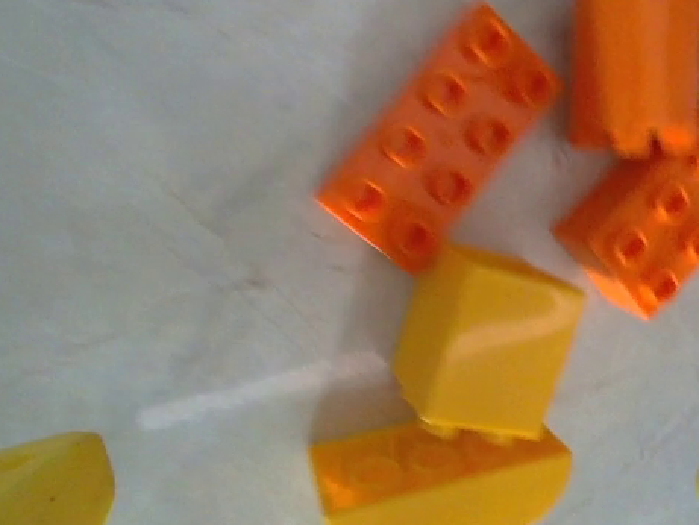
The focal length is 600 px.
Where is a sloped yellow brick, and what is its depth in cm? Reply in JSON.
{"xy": [487, 340], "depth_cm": 13.6}
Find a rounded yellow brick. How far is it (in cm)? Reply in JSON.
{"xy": [438, 490], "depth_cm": 14.2}
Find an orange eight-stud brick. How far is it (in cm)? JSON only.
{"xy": [438, 137], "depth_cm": 14.5}
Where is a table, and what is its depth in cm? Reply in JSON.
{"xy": [122, 99], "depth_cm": 13.5}
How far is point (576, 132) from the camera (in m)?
0.155
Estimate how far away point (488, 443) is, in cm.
15.2
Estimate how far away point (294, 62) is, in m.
0.144
